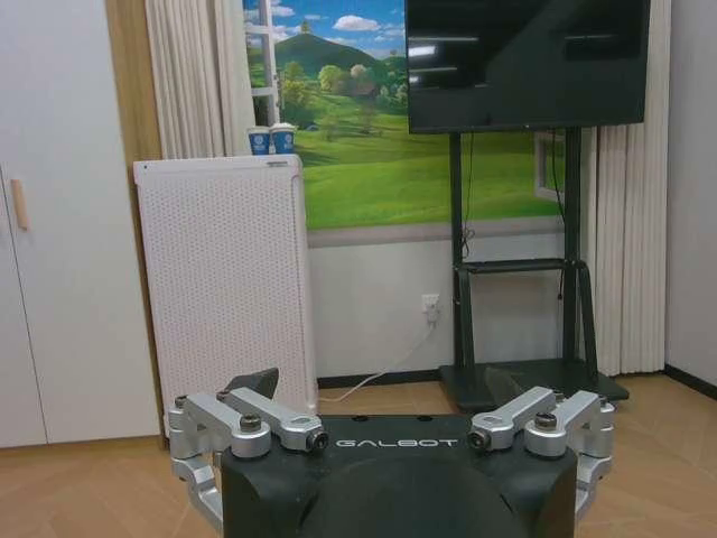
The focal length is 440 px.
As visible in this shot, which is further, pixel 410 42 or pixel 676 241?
pixel 676 241

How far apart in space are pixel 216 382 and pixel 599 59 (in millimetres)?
1964

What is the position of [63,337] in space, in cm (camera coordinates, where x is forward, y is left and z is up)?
(156.1, 105.5, -21.7)

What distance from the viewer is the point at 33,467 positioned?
1.59m

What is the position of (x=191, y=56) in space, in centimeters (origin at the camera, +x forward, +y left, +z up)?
(177.5, 68.3, 89.3)

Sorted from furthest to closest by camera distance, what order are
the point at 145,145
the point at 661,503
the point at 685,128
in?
the point at 685,128 → the point at 145,145 → the point at 661,503

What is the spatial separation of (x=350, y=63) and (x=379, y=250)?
847 mm

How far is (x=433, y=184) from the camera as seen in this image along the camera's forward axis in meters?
2.06

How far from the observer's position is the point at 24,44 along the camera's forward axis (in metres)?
1.41

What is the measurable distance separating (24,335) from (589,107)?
2.32 meters

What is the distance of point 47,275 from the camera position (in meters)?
1.52

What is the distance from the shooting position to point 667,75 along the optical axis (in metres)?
1.91

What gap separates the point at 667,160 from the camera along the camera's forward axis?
2.00m

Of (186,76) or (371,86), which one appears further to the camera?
(371,86)

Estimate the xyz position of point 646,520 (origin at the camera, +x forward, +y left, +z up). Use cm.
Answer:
(120.7, -79.0, -67.0)

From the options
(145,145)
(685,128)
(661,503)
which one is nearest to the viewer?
(661,503)

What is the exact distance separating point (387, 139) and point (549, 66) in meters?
0.72

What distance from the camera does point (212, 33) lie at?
1796 millimetres

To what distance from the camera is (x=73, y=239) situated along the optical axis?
4.955 ft

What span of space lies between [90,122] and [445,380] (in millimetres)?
1717

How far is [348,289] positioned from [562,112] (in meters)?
1.19

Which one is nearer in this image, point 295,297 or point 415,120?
point 295,297

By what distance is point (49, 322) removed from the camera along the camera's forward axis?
5.084 ft
